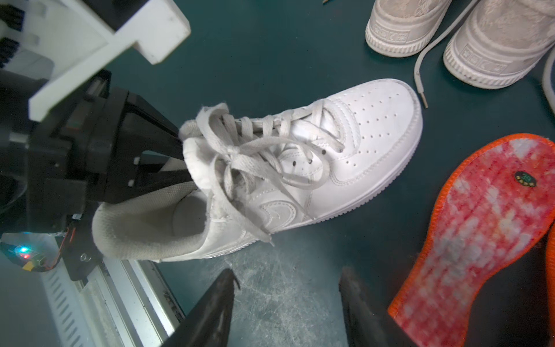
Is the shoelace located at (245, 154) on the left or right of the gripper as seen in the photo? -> Left
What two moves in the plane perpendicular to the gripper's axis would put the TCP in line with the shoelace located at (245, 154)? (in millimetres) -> Left by 28 millimetres, up by 40 millimetres
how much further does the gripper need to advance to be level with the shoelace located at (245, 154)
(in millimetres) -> Approximately 55 millimetres
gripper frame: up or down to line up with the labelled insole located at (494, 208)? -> Down
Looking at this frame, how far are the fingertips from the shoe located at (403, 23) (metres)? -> Approximately 0.275 metres
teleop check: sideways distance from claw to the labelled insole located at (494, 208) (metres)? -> Right by 0.193 metres
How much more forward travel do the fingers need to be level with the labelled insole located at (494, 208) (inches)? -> Approximately 3.4 inches
